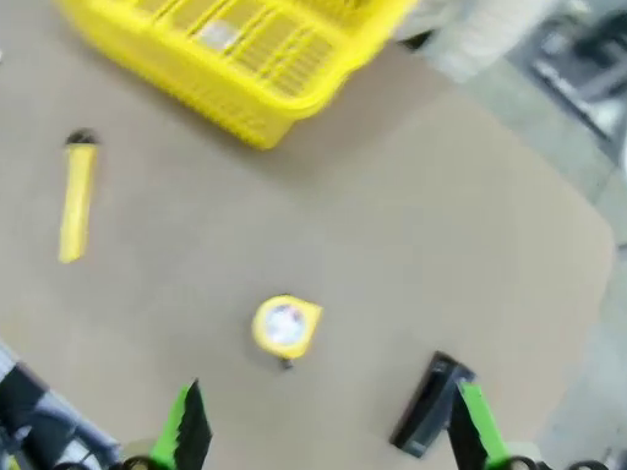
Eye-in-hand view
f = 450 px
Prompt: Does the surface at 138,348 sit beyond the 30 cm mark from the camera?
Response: yep

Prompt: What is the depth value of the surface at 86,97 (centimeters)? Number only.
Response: 49.1

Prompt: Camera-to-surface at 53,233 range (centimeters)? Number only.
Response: 46.3

